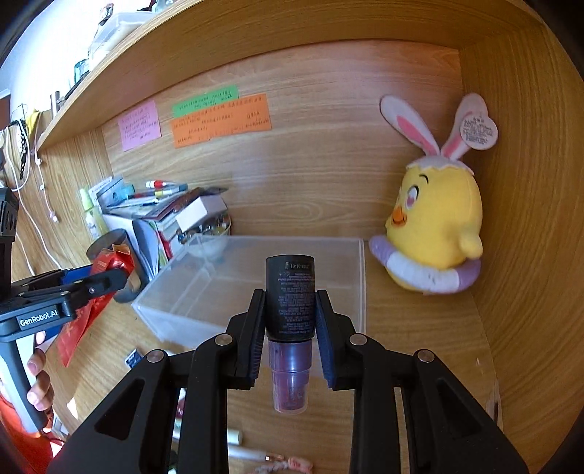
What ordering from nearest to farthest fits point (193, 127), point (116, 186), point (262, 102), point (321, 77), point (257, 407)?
point (257, 407), point (321, 77), point (262, 102), point (193, 127), point (116, 186)

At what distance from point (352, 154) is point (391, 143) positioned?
0.221 ft

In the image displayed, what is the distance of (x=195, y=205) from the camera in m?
0.371

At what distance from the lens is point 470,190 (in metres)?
0.182

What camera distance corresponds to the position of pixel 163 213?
36.5 centimetres

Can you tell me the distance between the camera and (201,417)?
1.58 inches

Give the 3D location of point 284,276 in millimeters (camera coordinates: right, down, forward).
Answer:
(-1, 15, 98)

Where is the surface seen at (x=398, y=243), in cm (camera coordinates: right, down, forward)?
(13.3, 0.2, 24.8)

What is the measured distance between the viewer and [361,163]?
0.334 meters

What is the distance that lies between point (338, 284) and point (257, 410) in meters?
0.206

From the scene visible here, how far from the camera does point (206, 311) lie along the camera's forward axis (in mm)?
306

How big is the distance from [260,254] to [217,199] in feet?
0.535

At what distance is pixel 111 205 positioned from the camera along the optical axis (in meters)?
0.387

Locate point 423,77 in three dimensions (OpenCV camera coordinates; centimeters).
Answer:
(20.4, -24.8, 22.2)

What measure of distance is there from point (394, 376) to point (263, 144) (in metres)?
0.372

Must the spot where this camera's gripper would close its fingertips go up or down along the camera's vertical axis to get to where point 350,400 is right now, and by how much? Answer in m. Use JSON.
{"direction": "down", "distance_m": 0.121}

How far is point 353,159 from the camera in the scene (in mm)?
334

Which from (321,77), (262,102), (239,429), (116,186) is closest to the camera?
(239,429)

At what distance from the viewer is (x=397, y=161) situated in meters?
0.314

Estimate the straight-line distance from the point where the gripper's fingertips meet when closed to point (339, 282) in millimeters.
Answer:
207

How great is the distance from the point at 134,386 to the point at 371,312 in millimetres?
276

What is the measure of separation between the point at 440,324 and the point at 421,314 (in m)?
0.031

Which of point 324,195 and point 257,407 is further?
point 324,195

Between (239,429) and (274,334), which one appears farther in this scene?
(239,429)

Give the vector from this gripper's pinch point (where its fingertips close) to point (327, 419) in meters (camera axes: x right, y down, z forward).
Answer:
(0.037, 0.134, 0.035)

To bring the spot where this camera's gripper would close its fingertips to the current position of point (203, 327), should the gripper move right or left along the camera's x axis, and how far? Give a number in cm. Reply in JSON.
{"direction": "left", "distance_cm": 8.2}
